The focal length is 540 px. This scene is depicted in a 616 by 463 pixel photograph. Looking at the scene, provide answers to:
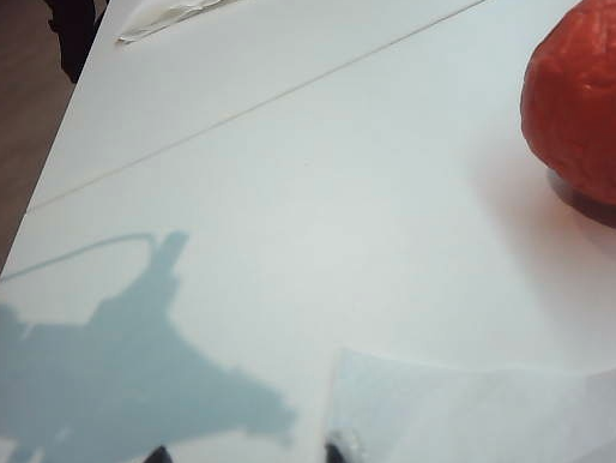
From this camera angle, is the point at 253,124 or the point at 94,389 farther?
the point at 253,124

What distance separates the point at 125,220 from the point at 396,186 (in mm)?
179

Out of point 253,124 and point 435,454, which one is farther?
point 253,124

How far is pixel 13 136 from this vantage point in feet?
8.74

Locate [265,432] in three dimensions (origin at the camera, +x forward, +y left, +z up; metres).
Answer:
(0.203, 0.016, -0.075)

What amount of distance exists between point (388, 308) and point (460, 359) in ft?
0.12

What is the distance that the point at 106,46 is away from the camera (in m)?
0.58

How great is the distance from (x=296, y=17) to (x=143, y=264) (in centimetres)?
23.6

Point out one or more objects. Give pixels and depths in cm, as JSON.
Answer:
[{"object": "worktop", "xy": [307, 196], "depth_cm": 28.1}, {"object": "tissue", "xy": [497, 437], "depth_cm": 16.6}]

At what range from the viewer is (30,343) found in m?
0.30

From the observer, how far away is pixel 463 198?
0.24 meters

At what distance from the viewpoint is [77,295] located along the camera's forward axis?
0.31 metres

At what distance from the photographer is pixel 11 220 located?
6.833ft

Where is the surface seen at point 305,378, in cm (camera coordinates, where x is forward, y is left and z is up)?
(21.1, 0.1, -5.7)

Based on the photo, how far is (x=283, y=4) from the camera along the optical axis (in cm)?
45.6

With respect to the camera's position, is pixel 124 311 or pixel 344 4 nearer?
pixel 124 311

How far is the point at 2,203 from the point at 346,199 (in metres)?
2.32

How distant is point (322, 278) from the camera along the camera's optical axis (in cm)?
24.0
